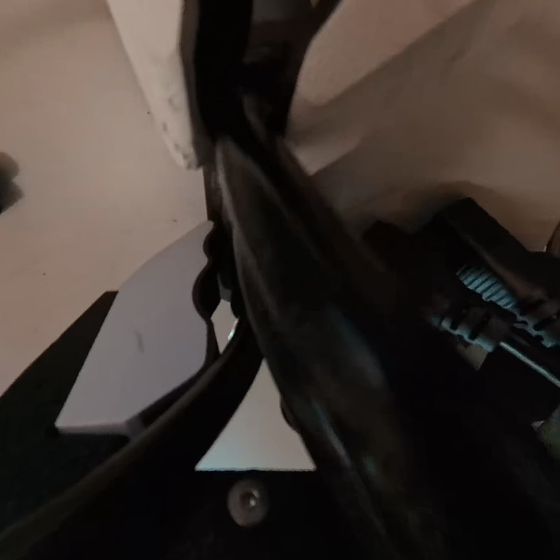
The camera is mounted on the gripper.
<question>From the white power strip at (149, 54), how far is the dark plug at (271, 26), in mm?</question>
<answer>98 mm</answer>
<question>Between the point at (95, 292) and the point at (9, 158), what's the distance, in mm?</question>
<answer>75 mm</answer>
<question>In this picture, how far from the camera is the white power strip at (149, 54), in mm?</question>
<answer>41 mm</answer>
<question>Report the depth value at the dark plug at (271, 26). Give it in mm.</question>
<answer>118 mm</answer>
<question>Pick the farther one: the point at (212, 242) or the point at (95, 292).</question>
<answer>the point at (95, 292)</answer>
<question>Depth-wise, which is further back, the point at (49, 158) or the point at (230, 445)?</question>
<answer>the point at (230, 445)</answer>
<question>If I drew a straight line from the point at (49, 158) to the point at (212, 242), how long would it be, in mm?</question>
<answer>93 mm</answer>
